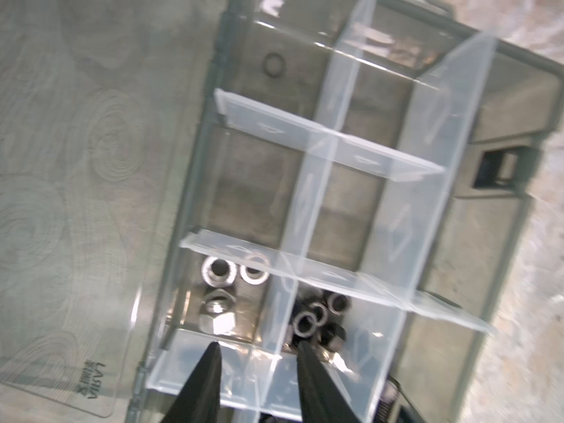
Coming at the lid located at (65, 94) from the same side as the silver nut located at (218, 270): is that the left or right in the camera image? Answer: right
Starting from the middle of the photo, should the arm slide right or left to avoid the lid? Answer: right
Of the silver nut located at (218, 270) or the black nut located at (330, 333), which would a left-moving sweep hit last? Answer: the silver nut
